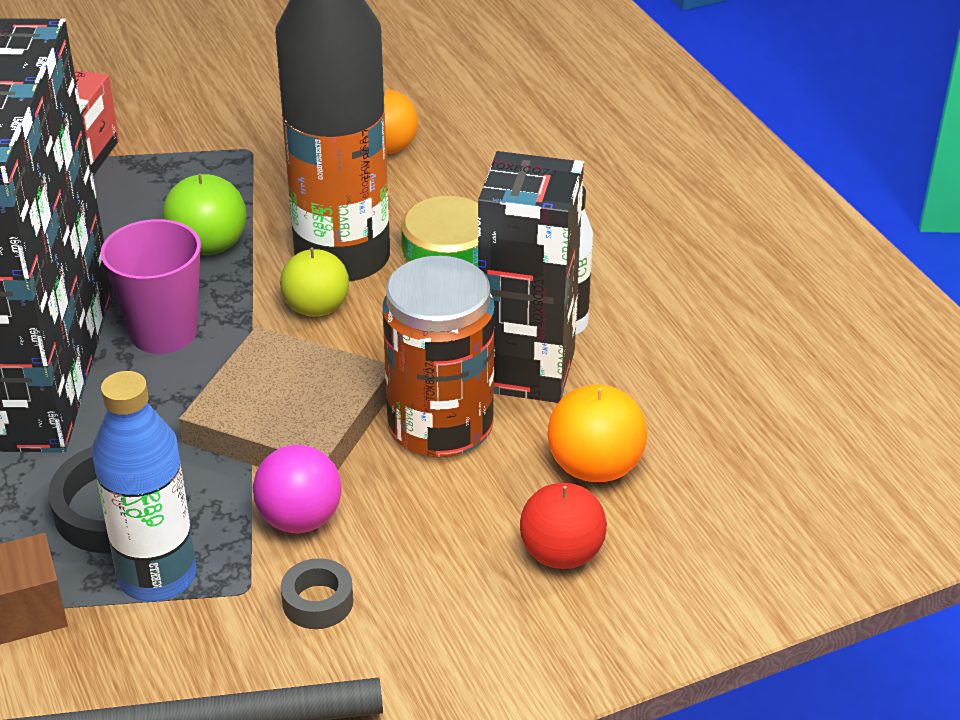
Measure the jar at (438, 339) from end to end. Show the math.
True size ≈ 16.0 cm
Edge pixels: (438, 256), (438, 456)
Apparent size = 456 - 256 = 200 px
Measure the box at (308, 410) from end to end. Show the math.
True size ≈ 13.5 cm
Edge pixels: (209, 382), (367, 427)
Apparent size = √((367 - 209)² + (427 - 382)²) = 164 px
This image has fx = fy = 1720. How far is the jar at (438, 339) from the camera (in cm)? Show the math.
Distance = focal length × true size / apparent size = 1720 × 16.0 / 200 = 137.6 cm
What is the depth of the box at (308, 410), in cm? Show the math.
Distance = focal length × true size / apparent size = 1720 × 13.5 / 164 = 141.6 cm
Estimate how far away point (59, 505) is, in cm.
129.9
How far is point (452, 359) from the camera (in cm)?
130.3
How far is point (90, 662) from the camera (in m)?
1.216
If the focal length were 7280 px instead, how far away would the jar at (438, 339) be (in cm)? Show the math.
Distance = focal length × true size / apparent size = 7280 × 16.0 / 200 = 582.4 cm
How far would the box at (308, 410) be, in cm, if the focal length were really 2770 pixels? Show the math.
Distance = focal length × true size / apparent size = 2770 × 13.5 / 164 = 228.0 cm
